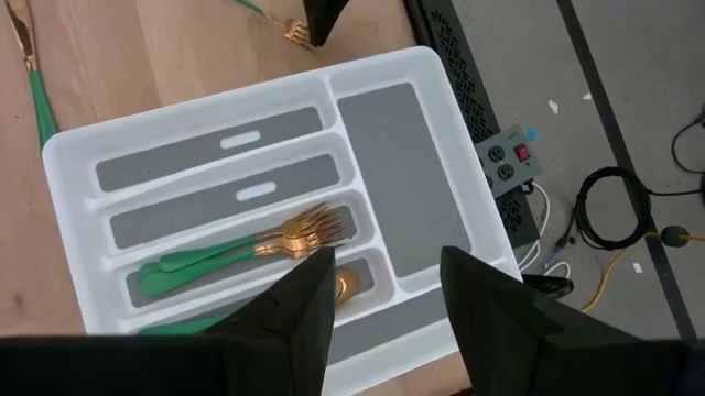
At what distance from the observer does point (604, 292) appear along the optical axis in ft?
4.441

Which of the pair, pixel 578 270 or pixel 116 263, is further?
pixel 578 270

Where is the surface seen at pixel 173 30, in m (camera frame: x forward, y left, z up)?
(0.389, 0.199, 0.186)

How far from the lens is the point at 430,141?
412 millimetres

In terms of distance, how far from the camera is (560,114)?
1448mm

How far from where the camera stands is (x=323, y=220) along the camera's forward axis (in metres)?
0.378

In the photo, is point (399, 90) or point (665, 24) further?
point (665, 24)

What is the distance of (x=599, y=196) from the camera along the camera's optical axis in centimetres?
137.7

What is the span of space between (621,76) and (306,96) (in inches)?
67.50

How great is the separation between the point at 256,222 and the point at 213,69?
176 mm

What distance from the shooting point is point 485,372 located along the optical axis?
8.0 cm

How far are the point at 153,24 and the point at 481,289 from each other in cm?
44.7

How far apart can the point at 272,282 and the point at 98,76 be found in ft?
0.923

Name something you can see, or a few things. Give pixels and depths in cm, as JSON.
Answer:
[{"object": "power strip", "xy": [509, 154], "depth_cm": 69.6}]

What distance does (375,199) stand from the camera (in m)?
0.395

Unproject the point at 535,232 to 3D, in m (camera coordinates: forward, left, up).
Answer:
(0.725, -0.368, -0.067)

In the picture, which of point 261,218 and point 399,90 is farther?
point 399,90

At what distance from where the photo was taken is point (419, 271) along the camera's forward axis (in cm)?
39.2
